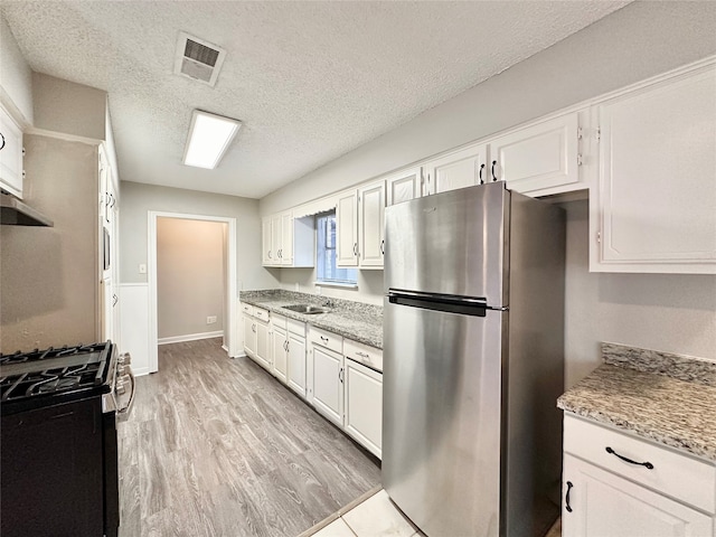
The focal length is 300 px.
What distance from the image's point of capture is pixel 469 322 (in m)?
1.32

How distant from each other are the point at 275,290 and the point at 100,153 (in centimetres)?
335

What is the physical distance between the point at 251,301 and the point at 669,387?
163 inches

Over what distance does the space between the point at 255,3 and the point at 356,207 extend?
1661mm

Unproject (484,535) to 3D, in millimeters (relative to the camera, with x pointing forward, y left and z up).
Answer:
(1288, -539, -1133)

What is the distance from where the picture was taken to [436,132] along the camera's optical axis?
2.09m

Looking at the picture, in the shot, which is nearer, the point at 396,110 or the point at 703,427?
the point at 703,427

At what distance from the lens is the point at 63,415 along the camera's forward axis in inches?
46.4

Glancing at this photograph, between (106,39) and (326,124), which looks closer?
(106,39)

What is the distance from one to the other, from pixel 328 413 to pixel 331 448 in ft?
0.99

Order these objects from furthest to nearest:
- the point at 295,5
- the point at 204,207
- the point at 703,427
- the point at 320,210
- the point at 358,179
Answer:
the point at 204,207 > the point at 320,210 > the point at 358,179 > the point at 295,5 > the point at 703,427

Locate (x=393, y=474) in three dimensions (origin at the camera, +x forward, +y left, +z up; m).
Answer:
(1.76, -0.20, -1.20)

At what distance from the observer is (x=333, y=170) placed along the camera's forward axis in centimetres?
317

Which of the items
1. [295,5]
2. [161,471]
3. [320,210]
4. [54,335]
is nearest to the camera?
[295,5]

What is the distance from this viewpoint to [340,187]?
10.0 ft

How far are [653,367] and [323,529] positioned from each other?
181 centimetres

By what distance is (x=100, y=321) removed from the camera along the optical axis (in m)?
1.80

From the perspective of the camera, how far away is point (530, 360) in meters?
1.37

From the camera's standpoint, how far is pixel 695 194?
1.11 m

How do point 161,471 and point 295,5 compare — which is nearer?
point 295,5

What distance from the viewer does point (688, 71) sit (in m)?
1.12

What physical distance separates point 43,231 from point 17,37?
36.3 inches

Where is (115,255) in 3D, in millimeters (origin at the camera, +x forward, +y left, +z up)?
(3230, 2579, 137)
